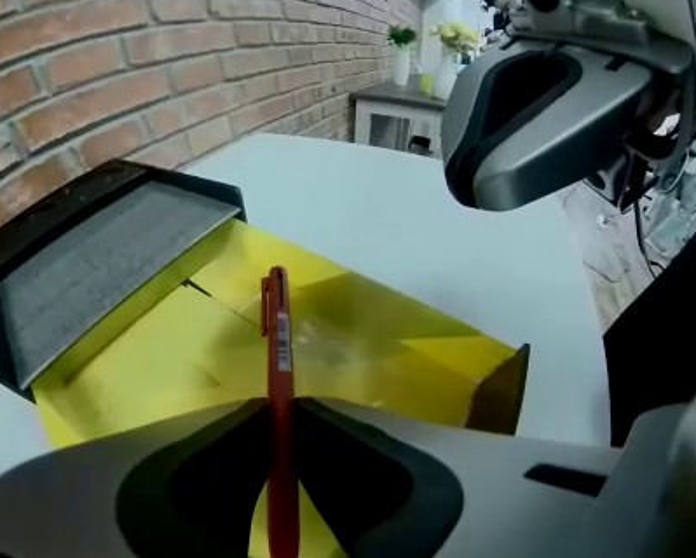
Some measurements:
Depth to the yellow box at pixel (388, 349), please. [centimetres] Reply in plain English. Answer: The yellow box at pixel (388, 349) sits 18.1 cm from the camera.
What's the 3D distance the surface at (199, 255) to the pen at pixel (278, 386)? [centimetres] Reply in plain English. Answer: The distance from the surface at (199, 255) to the pen at pixel (278, 386) is 14.2 cm.
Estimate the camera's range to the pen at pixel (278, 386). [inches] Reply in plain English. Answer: Seen from the camera, the pen at pixel (278, 386) lies at a depth of 4.4 in.
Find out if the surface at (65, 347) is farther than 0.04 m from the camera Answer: Yes.
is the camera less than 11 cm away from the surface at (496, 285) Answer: No.
